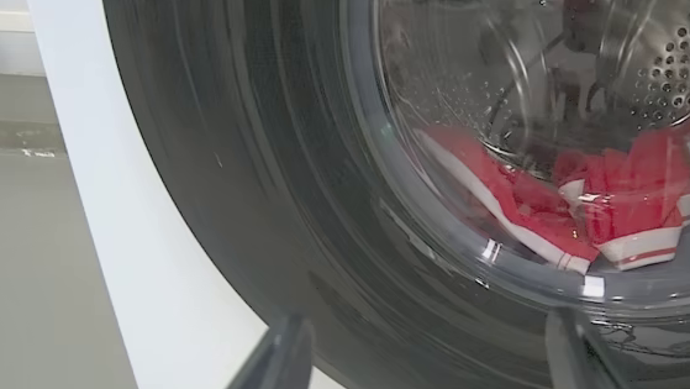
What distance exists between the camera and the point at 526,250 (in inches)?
13.04

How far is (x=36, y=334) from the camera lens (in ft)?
2.295

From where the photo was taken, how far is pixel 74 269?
0.784 m

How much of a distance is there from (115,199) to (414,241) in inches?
5.66

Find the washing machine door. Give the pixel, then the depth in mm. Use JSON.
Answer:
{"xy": [216, 100], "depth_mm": 253}

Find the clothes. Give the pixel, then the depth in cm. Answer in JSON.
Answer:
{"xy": [621, 198], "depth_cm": 32.8}

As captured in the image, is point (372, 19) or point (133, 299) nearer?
point (372, 19)

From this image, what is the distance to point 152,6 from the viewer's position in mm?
235

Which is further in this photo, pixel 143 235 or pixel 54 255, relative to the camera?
pixel 54 255

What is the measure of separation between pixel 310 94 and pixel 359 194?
53 millimetres

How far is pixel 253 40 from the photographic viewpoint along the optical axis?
245 millimetres

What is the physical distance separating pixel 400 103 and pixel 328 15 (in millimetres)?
58

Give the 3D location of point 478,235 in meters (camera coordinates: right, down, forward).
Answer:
(0.072, 0.022, 0.323)

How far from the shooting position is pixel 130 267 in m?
0.337

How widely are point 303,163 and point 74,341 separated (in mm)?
519

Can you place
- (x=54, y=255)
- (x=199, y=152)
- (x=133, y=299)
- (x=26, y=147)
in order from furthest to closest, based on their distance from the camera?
(x=26, y=147) > (x=54, y=255) > (x=133, y=299) > (x=199, y=152)

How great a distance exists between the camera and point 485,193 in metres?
0.334

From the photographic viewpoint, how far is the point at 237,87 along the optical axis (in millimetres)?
252

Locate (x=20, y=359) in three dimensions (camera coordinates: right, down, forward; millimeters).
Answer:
(-330, 171, 671)
